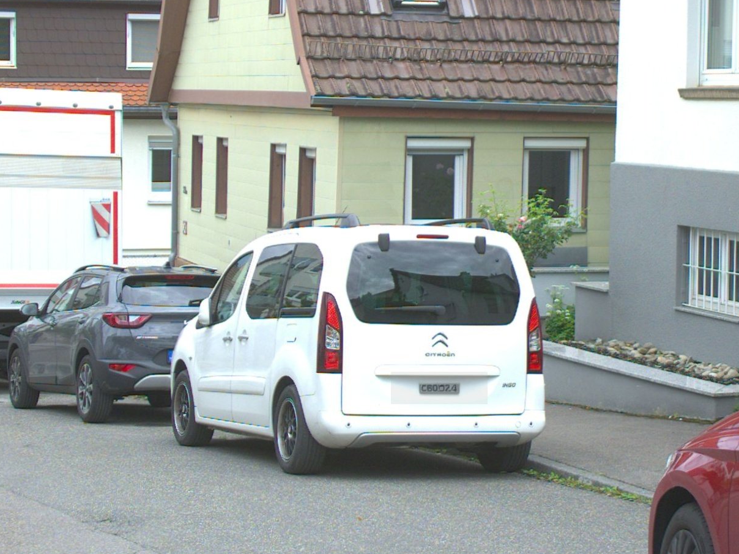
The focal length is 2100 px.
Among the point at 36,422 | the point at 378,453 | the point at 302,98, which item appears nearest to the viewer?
the point at 378,453

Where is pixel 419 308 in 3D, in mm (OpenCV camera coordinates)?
(339, 216, 14322)

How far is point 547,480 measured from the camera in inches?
588

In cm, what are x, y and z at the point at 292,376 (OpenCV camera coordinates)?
(-54, 70, 1485)

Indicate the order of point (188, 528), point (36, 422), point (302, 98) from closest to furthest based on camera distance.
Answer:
point (188, 528) → point (36, 422) → point (302, 98)

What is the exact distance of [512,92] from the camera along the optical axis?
2522cm

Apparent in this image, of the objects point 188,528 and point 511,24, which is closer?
point 188,528

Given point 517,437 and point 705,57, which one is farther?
point 705,57

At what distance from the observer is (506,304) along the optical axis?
1439 centimetres

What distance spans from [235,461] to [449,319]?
2.56 metres

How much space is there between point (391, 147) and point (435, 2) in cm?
207

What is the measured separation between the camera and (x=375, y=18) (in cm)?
2549

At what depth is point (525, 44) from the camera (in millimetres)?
25873

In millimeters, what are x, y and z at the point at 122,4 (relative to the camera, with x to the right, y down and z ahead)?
(-5303, -5799, 44871)

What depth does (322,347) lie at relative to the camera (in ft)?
47.3

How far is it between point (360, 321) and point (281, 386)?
118 centimetres

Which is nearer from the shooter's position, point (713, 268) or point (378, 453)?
point (378, 453)

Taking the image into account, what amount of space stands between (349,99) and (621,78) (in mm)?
3628

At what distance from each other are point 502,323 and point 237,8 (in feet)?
58.1

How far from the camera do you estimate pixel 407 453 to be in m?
14.5

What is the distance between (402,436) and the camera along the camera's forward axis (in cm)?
1416

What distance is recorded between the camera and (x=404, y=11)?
25610mm

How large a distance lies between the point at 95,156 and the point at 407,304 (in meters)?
11.5
